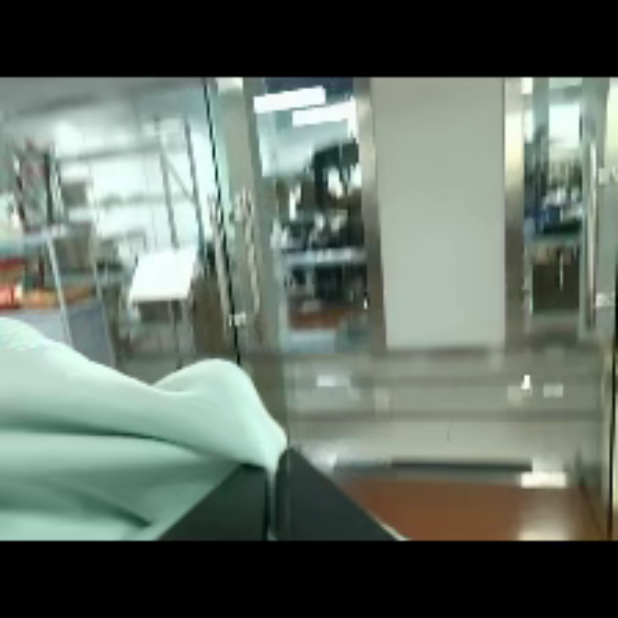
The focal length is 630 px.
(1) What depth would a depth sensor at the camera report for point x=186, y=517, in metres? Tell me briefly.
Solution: Roughly 0.142 m from the viewpoint.
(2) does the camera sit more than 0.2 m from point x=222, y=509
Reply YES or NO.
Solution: NO
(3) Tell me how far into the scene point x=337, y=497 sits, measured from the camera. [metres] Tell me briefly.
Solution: Point x=337, y=497 sits about 0.155 m away.
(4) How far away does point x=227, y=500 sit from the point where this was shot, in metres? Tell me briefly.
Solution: About 0.151 m from the camera.
